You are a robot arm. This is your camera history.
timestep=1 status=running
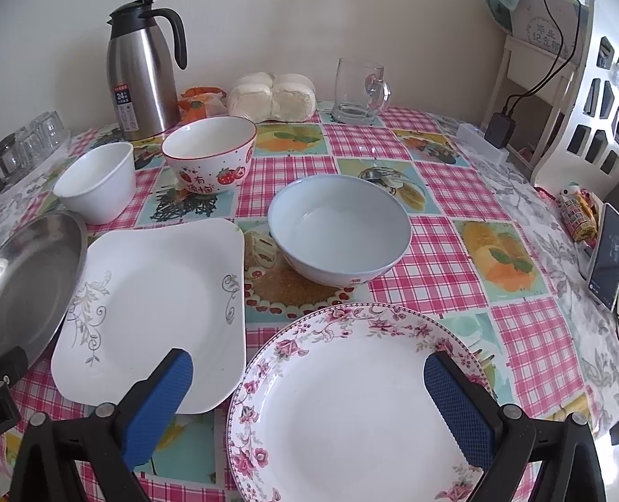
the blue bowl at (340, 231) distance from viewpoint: 0.247 meters
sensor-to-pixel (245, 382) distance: 0.154 meters
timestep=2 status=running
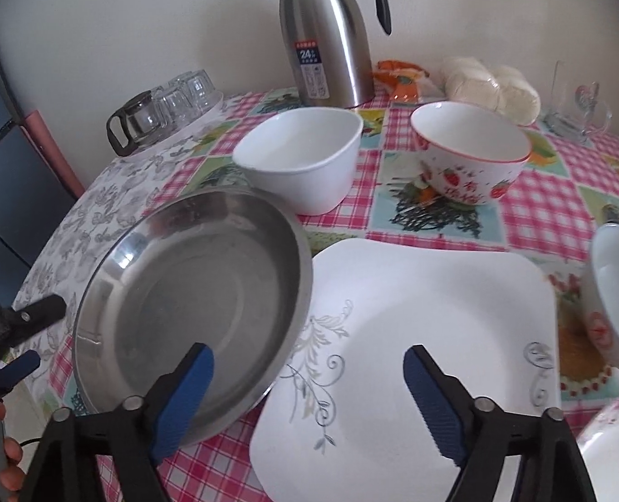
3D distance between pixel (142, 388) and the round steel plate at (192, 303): 0.085 meters
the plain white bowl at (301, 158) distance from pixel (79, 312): 0.284 meters
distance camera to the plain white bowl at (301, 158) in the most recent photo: 0.297 meters
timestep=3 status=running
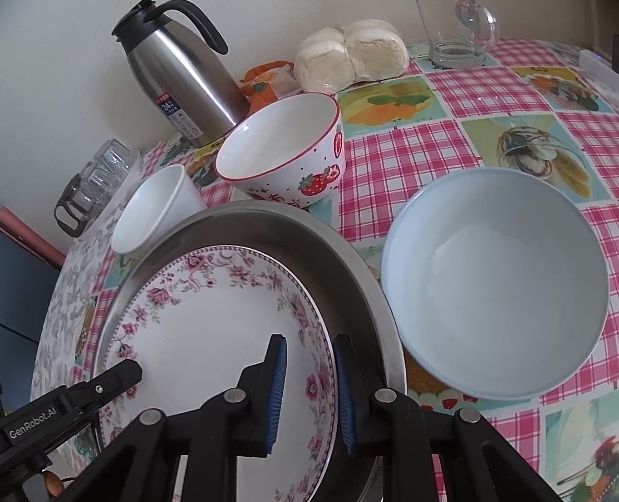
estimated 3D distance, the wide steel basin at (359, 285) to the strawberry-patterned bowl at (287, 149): 0.202 meters
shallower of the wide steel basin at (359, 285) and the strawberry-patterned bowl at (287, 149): The wide steel basin
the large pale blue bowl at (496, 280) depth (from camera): 0.123 meters
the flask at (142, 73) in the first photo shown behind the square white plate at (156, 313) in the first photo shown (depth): 0.138 meters
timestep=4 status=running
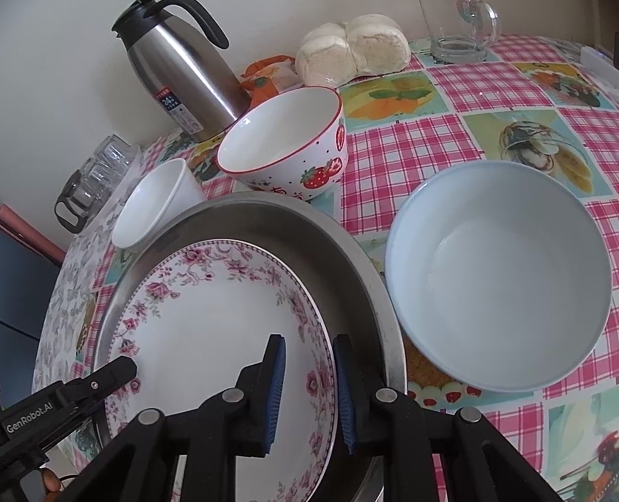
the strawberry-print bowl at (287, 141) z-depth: 0.268 meters
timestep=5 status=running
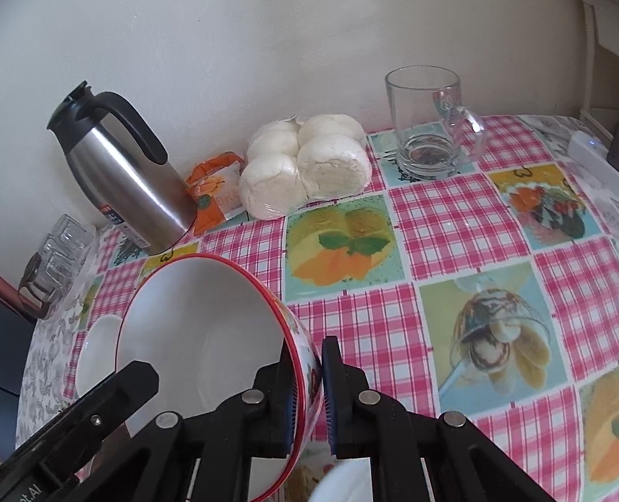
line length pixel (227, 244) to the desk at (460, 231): 0.264 meters
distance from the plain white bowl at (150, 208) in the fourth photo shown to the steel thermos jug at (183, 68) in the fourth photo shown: 0.213 meters
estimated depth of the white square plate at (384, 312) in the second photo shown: 0.173 meters
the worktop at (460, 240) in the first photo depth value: 0.286 meters
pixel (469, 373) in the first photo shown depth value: 0.166 meters
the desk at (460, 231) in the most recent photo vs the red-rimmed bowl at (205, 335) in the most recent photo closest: The red-rimmed bowl
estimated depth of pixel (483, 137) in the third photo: 0.198 meters
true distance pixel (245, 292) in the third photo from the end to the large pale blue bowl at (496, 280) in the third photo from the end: 0.143 meters
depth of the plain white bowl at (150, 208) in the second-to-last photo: 0.300 meters
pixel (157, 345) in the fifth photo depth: 0.133 meters
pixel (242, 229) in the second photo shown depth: 0.252 meters
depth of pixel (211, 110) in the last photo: 0.384 meters
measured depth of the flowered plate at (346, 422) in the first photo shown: 0.161 meters
